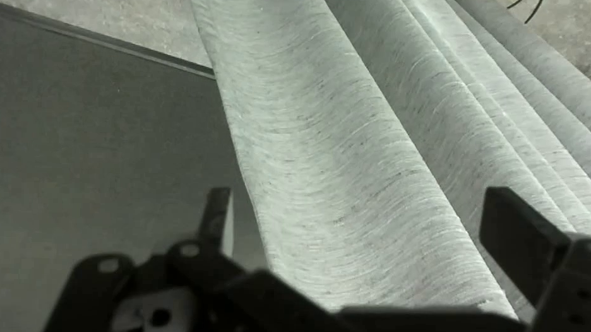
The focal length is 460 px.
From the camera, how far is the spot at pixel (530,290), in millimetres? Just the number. 138
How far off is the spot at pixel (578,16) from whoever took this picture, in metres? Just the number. 1.692
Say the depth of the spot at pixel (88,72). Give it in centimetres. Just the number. 156.6
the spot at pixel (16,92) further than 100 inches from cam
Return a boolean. false
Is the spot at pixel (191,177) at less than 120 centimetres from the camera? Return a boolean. false
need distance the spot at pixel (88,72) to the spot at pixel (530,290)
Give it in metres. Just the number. 1.672
